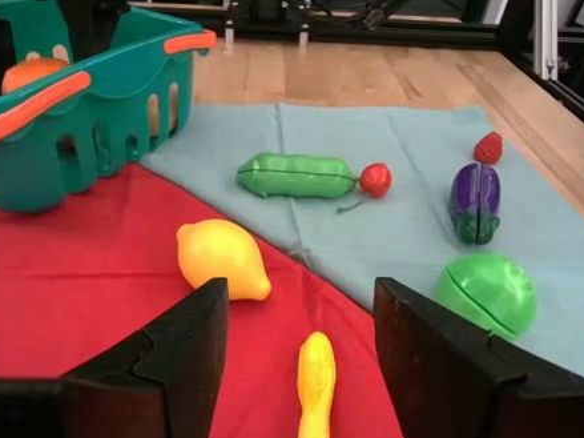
Of the spot at pixel (327, 409) and the spot at pixel (198, 85), the shallower in depth is the spot at pixel (327, 409).
The depth of the lemon at (221, 257) is 22.9 centimetres.
The spot at pixel (447, 436) lies at roughly 7.2 centimetres from the camera.
Looking through the camera, the spot at pixel (286, 7) is about 62.9 centimetres away.
The camera sees the spot at pixel (357, 89) at a depth of 50.8 centimetres.
